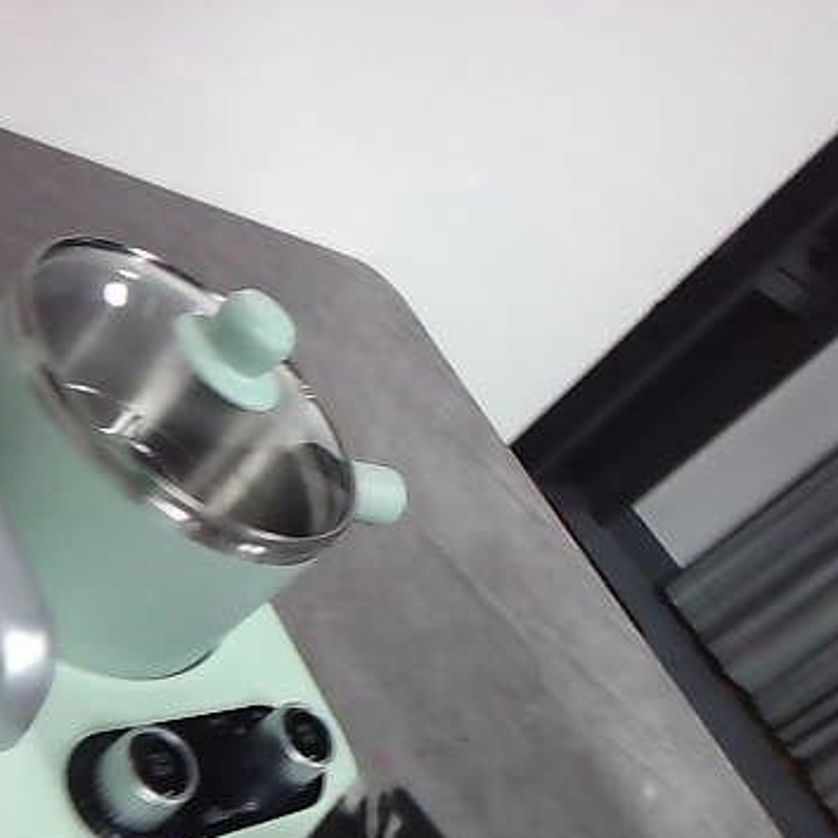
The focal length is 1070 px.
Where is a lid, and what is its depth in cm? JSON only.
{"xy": [169, 377], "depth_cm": 40.0}
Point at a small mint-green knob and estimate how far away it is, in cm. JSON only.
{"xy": [237, 344], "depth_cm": 39.9}
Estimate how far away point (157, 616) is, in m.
0.40
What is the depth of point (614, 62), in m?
1.05
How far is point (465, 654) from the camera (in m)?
0.75
